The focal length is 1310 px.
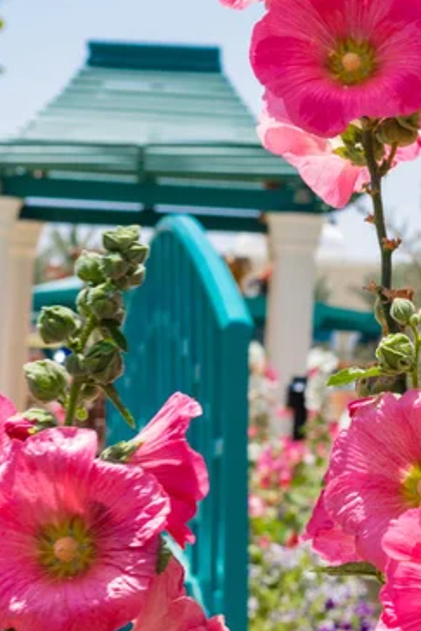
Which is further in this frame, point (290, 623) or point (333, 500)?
point (290, 623)

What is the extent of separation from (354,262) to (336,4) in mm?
34175

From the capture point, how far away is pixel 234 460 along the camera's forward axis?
10.2ft

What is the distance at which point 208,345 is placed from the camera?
11.1 ft

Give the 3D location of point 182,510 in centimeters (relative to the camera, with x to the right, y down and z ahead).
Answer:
(-2, 12, 79)

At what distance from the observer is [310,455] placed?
28.9 ft

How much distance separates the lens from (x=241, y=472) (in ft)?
10.1

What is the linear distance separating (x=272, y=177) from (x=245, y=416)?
23.3 feet

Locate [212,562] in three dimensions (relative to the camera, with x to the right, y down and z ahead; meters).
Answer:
(0.00, 0.61, 3.24)

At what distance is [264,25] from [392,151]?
13 centimetres

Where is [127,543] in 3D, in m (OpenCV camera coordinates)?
(-0.04, 0.12, 0.70)

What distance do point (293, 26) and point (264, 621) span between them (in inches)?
215

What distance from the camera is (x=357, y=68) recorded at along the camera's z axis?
817 millimetres

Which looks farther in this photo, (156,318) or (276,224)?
(276,224)

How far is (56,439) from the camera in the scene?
2.31 ft

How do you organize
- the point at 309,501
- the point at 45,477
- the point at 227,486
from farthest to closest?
the point at 309,501, the point at 227,486, the point at 45,477

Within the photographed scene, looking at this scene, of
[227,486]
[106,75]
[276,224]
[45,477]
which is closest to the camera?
[45,477]

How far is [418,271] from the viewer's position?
35.6 feet

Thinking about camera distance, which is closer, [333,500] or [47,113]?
[333,500]

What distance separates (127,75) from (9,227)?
8.94ft

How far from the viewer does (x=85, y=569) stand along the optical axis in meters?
0.71

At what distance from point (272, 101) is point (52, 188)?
1018cm

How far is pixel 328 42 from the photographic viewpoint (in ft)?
2.68
